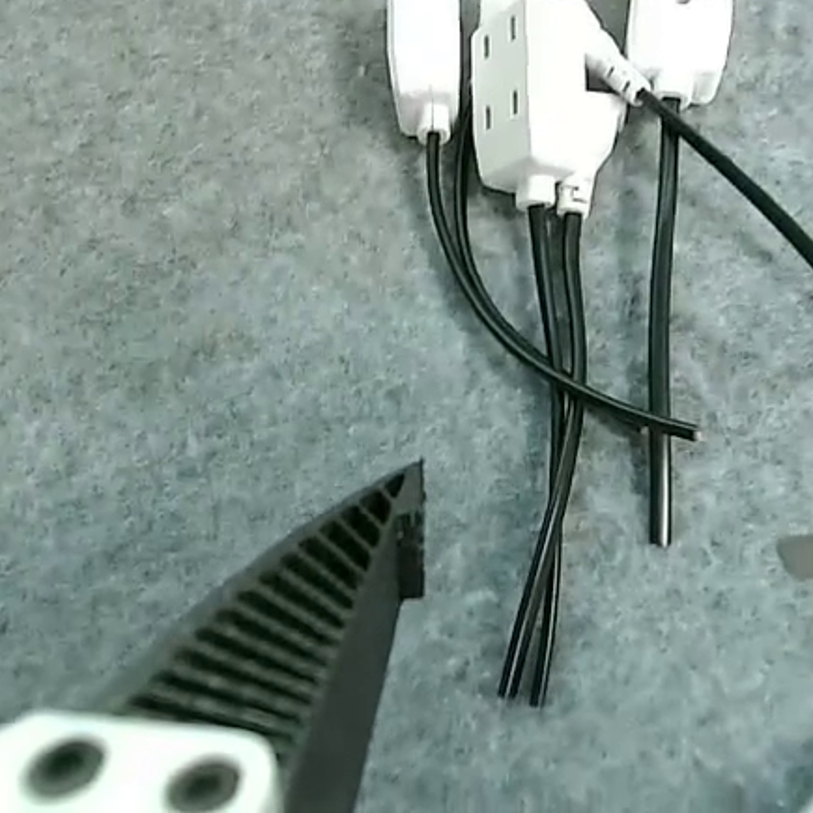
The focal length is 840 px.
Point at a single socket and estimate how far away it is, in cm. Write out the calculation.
Pixel: (683, 14)
Opposite edges: (629, 18), (731, 26)
Size in pixels = sqrt((731 - 629)^2 + (26 - 18)^2) = 102 px
Physical size ≈ 3.0 cm
Depth = focal length * physical size / size in pixels = 840 * 3.0 / 102 = 24.7 cm
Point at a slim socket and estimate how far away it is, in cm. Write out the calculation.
Pixel: (423, 32)
Opposite edges: (385, 45), (460, 45)
Size in pixels = 460 - 385 = 75 px
Physical size ≈ 2.1 cm
Depth = focal length * physical size / size in pixels = 840 * 2.1 / 75 = 23.5 cm
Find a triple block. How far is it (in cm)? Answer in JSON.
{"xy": [537, 88], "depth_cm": 22.2}
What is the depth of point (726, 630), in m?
0.197
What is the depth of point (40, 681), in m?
0.203
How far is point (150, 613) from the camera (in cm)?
20.7
